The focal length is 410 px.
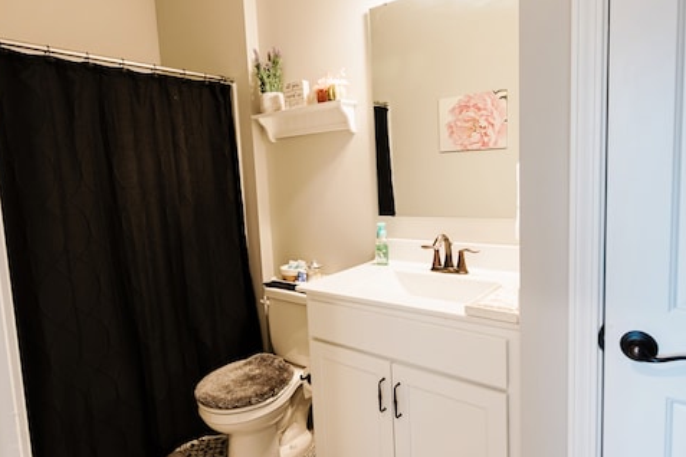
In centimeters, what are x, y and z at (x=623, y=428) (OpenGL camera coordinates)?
(59, -42, -85)

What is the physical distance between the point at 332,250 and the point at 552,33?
1.41 m

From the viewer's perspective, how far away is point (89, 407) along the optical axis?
5.76 feet

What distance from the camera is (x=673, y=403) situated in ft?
2.61

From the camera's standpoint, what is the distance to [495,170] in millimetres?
1497

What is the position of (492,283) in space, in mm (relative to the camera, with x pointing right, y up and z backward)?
(519, -189, -1395)

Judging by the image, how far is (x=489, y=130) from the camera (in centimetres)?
149

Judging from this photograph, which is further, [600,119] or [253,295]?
[253,295]

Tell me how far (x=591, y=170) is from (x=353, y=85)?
48.7 inches

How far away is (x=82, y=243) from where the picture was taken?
5.56 feet

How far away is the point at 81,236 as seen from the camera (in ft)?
5.55

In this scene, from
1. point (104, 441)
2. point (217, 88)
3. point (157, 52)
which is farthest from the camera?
point (157, 52)

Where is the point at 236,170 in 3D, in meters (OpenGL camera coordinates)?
(-0.59, 0.33, -2.26)

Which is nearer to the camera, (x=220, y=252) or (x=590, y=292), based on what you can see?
(x=590, y=292)

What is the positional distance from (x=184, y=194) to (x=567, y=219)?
1728 millimetres

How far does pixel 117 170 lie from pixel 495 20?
5.42 feet

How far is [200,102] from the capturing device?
2.07 metres

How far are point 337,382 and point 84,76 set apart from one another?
5.24ft

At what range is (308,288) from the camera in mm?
1490

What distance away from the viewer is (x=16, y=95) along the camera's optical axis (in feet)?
5.03

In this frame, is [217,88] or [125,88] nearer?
[125,88]

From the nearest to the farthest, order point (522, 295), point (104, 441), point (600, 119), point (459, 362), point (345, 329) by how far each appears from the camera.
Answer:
point (600, 119) → point (522, 295) → point (459, 362) → point (345, 329) → point (104, 441)

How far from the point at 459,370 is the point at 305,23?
1.69m
